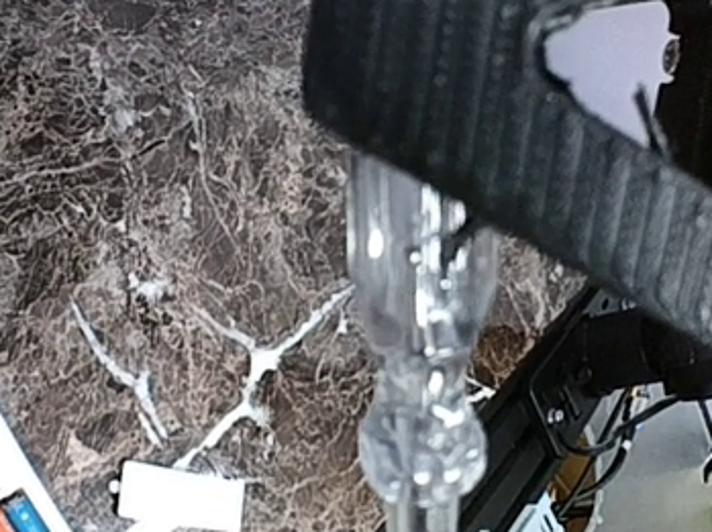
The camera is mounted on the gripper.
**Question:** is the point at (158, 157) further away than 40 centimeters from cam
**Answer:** No

